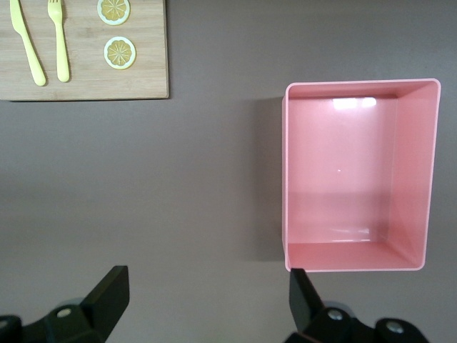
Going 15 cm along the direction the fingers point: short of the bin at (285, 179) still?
Yes.
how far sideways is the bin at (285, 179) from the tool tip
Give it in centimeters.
right: 10.5
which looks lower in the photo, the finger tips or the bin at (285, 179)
The finger tips.
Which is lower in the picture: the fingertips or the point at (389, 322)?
The point at (389, 322).
